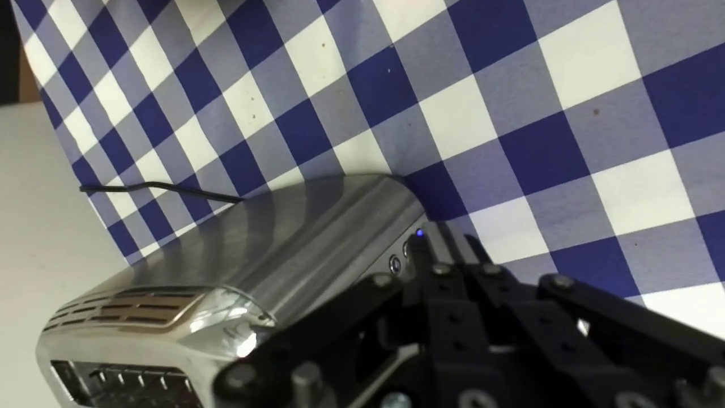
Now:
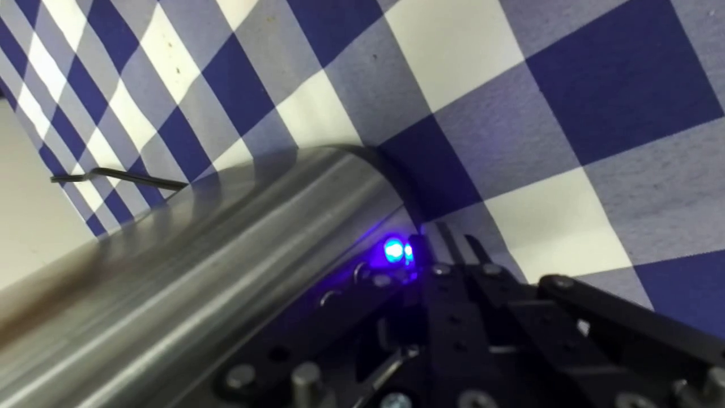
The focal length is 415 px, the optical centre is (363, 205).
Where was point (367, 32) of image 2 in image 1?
[406, 110]
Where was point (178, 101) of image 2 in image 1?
[246, 136]
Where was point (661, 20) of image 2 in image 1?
[563, 127]
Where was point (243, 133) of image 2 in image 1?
[300, 163]
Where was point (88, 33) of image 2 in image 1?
[170, 80]
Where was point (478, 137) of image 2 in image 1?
[468, 176]
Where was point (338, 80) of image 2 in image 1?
[380, 135]
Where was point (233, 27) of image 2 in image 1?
[309, 94]
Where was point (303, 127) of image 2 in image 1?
[351, 162]
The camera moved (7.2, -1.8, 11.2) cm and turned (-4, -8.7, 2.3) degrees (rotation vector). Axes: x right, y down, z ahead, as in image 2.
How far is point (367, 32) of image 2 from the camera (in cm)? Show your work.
Same point in image 1: (406, 110)
Lens distortion: small
With the camera's turn undone = (406, 110) rotated by (4, 8.7, -2.3) degrees = (468, 73)
Disparity in x = 468 - 367 = 101 px
Pixels from centre = 468 - 363 = 105 px
Depth = (focal length * move right - pixels from centre * move ahead) / disparity = (415 * 7.2 - 105 * 11.2) / 101 = (2988 - 1176) / 101 = 1812 / 101 = 17.9 cm
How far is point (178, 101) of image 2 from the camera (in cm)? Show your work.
Same point in image 1: (246, 136)
Lens distortion: small
With the camera's turn undone = (246, 136) rotated by (4, 8.7, -2.3) degrees = (307, 112)
Disparity in x = 307 - 178 = 129 px
Pixels from centre = 307 - 363 = -56 px
Depth = (focal length * move right - pixels from centre * move ahead) / disparity = (415 * 7.2 - (-56) * 11.2) / 129 = (2988 - (-627.2)) / 129 = 3615.2 / 129 = 28.0 cm
